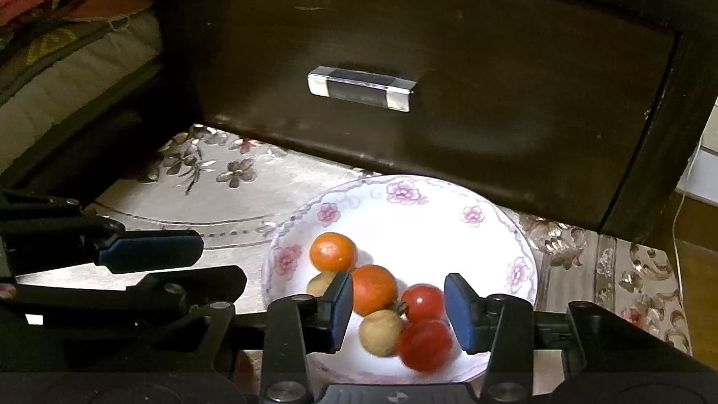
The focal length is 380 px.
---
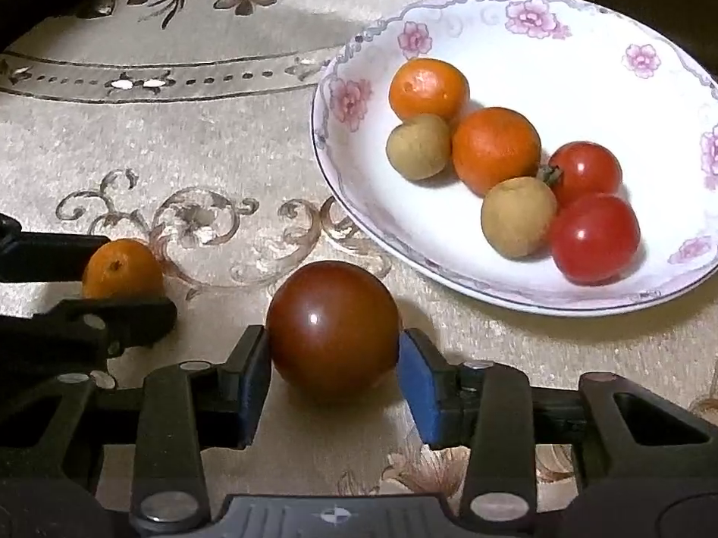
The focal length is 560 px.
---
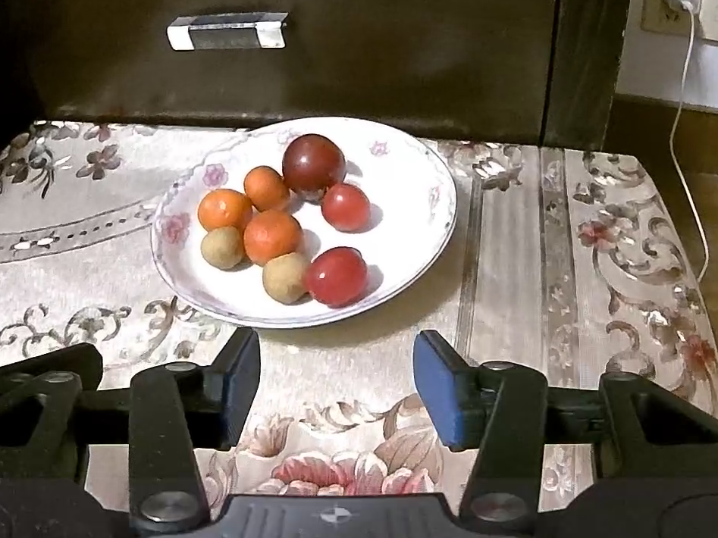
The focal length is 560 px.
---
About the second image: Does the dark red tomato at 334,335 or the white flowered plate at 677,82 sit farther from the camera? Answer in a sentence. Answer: Between the white flowered plate at 677,82 and the dark red tomato at 334,335, the one that lies farther from the camera is the white flowered plate.
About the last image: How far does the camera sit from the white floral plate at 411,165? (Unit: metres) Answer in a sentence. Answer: The camera is separated from the white floral plate at 411,165 by 0.360 meters.
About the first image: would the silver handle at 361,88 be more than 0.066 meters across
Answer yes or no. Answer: No.
